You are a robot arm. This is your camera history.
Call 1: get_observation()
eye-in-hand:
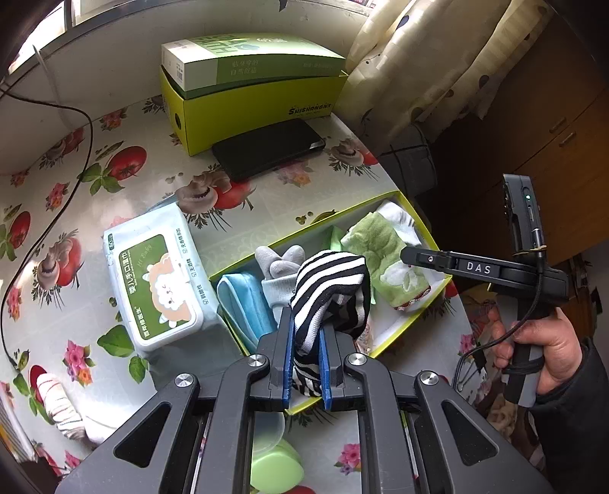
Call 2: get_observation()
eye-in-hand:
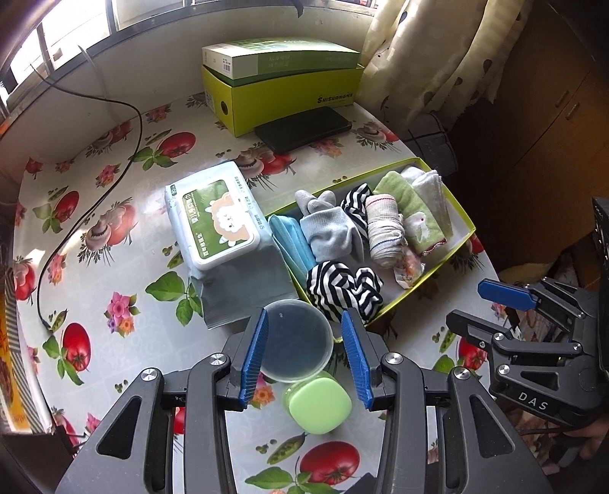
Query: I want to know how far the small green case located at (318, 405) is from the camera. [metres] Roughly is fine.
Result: roughly 0.16 m
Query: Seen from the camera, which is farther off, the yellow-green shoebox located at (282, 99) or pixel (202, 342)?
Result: the yellow-green shoebox located at (282, 99)
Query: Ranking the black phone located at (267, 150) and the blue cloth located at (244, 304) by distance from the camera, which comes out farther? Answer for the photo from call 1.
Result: the black phone
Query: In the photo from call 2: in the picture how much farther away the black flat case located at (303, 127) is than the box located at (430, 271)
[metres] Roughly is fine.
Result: roughly 0.09 m
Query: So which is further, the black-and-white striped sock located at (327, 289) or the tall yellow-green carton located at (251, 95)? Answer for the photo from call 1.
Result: the tall yellow-green carton
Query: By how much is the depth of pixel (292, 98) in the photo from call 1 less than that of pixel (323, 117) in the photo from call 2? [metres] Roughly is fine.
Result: 0.08 m
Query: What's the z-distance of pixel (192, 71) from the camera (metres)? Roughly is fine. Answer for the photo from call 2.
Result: roughly 0.32 m
